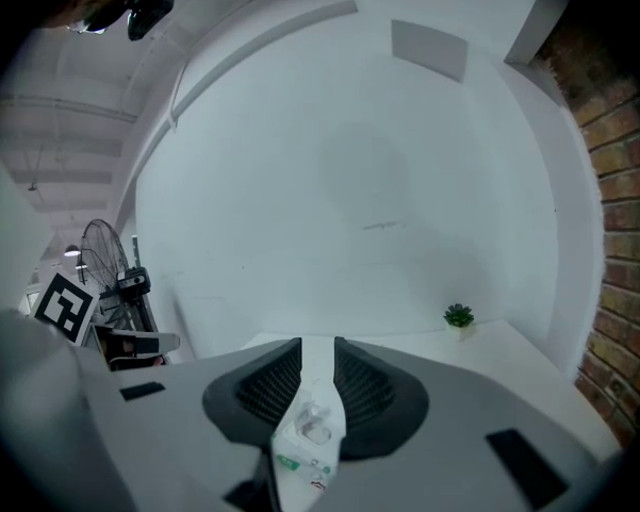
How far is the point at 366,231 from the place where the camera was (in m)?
0.39

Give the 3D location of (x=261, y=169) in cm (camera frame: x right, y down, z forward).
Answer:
(-19.1, -28.3, 47.7)

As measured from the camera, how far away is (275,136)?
44.7cm

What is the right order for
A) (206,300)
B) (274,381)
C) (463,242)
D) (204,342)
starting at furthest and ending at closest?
1. (204,342)
2. (206,300)
3. (463,242)
4. (274,381)

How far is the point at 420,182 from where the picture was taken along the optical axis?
0.33 metres

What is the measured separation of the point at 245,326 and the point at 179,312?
65.7 centimetres

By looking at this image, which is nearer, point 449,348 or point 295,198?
point 449,348

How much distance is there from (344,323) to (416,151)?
1.622 feet

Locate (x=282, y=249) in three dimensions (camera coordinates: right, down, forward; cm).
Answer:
(-11.3, -1.9, 48.1)

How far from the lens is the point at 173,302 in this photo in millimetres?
837

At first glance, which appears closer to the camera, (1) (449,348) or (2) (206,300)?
(1) (449,348)

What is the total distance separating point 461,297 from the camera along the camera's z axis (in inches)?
12.60

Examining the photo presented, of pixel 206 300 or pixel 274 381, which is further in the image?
pixel 206 300

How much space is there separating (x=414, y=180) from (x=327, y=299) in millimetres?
387

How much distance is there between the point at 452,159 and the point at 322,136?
1.138ft

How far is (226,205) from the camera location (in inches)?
21.52

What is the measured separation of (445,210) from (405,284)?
20.6 centimetres

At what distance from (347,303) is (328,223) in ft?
0.74

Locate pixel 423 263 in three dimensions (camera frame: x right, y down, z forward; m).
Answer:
(0.249, 0.017, 0.351)

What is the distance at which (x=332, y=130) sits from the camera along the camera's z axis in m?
0.39

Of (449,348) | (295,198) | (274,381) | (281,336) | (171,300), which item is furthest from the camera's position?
(171,300)

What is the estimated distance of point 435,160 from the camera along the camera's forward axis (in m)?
0.31

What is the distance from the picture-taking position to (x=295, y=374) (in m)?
0.09
